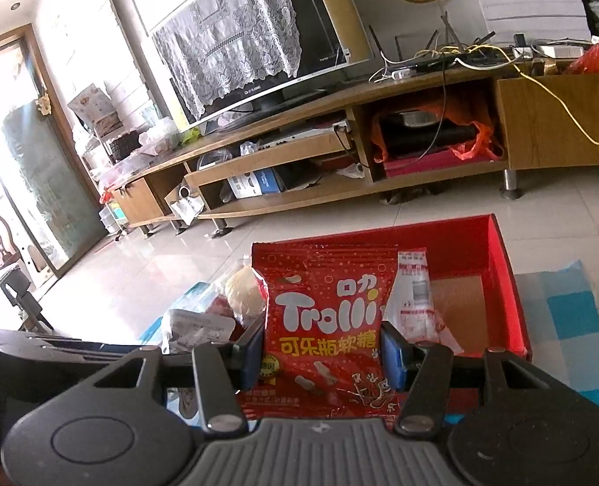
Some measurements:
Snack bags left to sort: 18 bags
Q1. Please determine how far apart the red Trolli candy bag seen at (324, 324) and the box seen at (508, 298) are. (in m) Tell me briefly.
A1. 0.162 metres

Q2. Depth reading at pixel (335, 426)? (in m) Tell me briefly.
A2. It's roughly 0.055 metres from the lens.

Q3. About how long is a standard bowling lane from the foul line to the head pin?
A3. A standard bowling lane is about 18.3 metres (60 feet) from the foul line to the head pin.

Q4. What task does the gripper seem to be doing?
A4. Picking up or moving a candy bag

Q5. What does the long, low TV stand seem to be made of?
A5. Wood

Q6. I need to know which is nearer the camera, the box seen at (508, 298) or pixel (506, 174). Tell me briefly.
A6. It looks like the box seen at (508, 298) is nearer.

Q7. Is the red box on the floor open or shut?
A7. Open

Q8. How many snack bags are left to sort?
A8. 18 bags

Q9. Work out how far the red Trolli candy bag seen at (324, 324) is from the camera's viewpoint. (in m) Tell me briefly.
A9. That's 0.133 metres.

